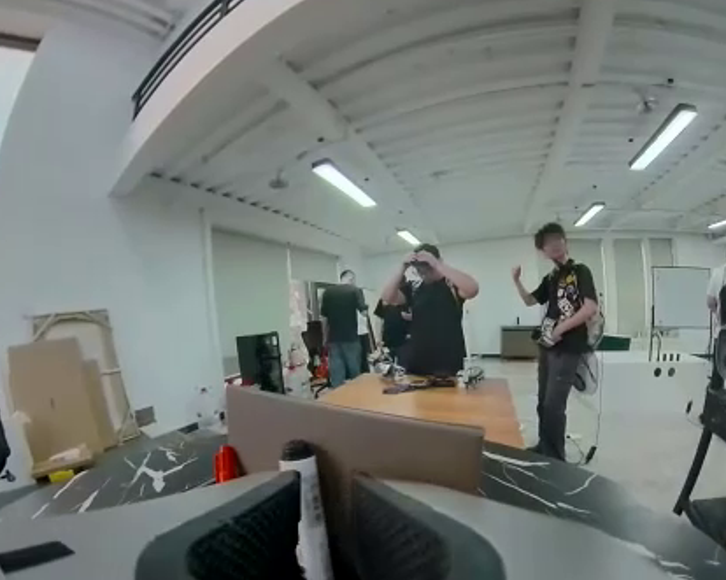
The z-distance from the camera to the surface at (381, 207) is 4.49 m.
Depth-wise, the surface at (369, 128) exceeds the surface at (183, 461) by 2.16 m.
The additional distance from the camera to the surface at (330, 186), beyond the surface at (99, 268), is 1.76 m.
